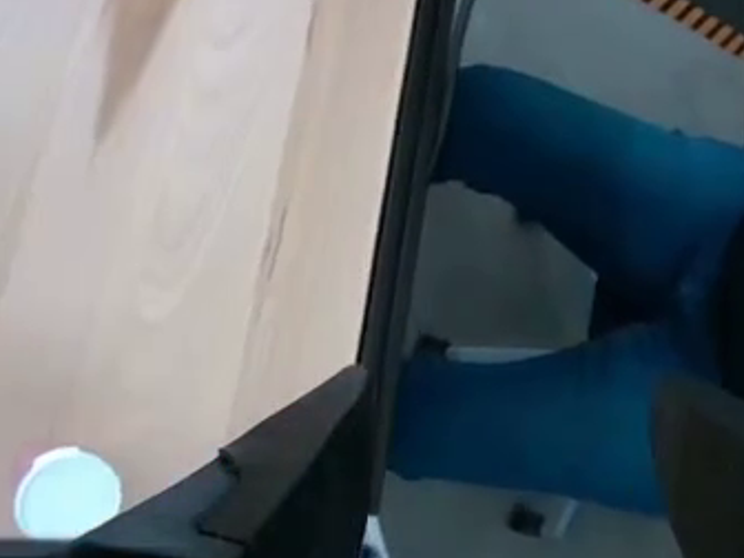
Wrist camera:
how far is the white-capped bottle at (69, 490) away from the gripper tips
My estimate: 0.166 m.
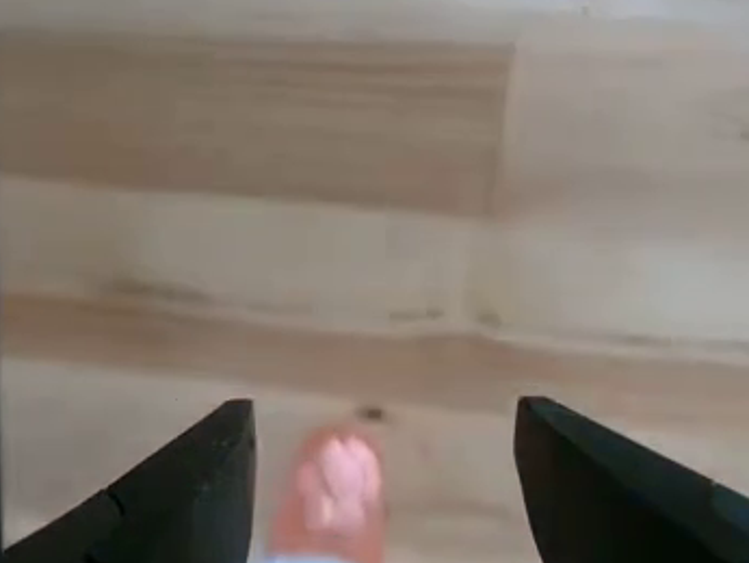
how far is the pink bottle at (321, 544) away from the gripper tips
My estimate: 0.032 m.
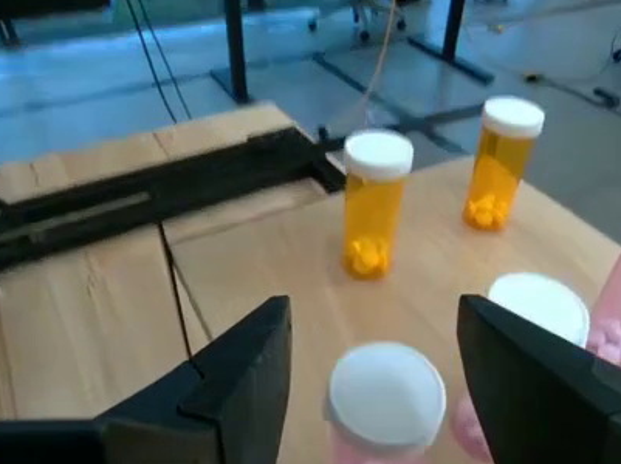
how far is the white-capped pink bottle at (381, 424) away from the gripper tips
My estimate: 0.024 m.
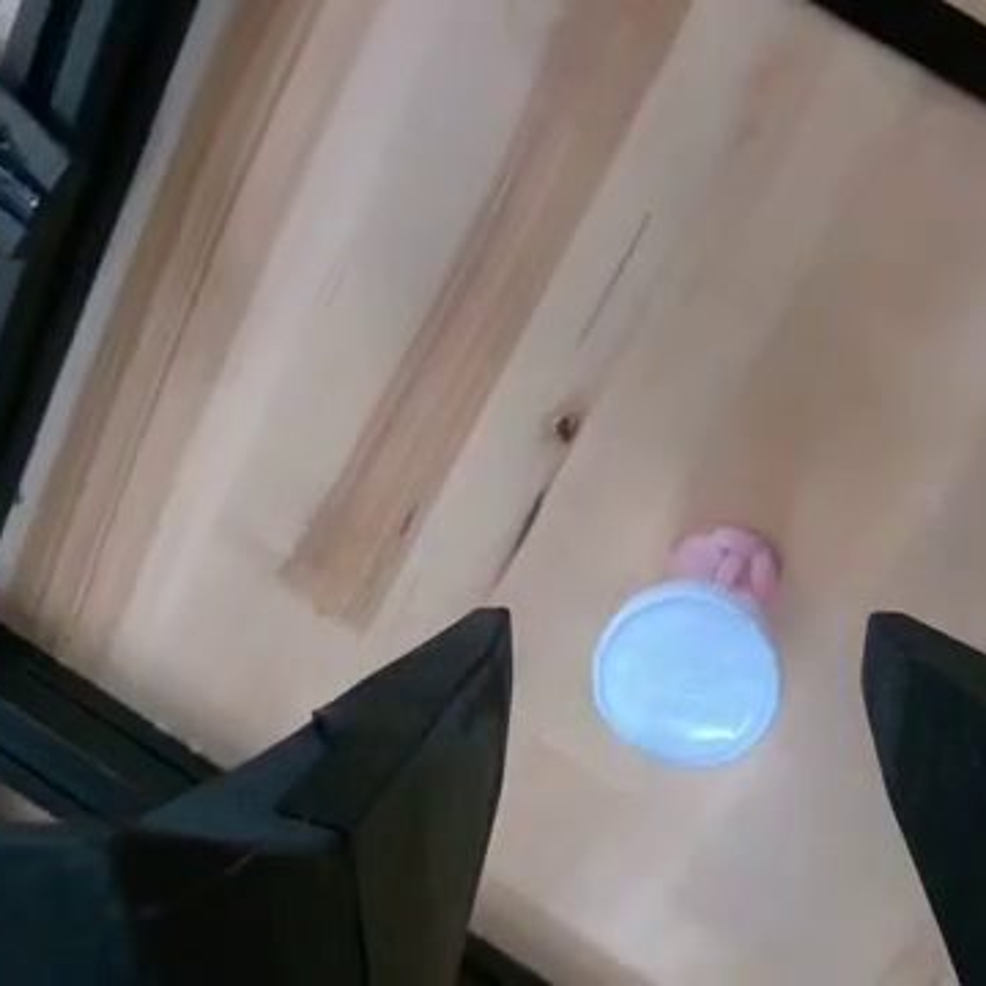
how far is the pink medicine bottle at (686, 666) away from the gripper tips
My estimate: 0.013 m.
